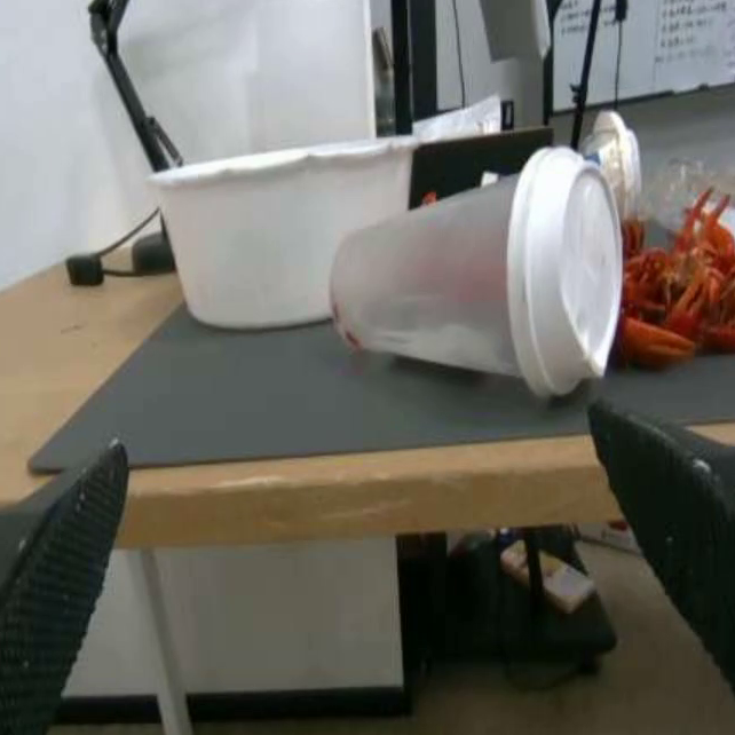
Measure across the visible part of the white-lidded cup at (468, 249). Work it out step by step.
True size ≈ 13.4 cm
Endpoints: (373, 224), (620, 290)
Size in pixels = √((620 - 373)² + (290 - 224)²) = 256 px
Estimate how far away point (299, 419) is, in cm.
29.3
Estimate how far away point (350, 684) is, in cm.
110.8
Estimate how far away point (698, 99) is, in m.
2.465
